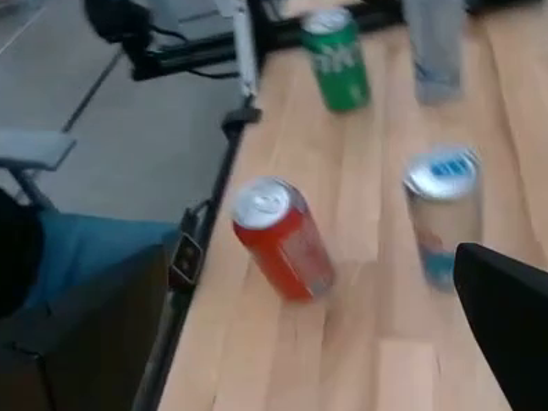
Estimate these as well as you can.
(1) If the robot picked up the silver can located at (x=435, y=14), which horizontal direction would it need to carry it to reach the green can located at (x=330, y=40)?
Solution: Left
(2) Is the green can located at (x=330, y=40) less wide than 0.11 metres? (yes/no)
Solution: Yes
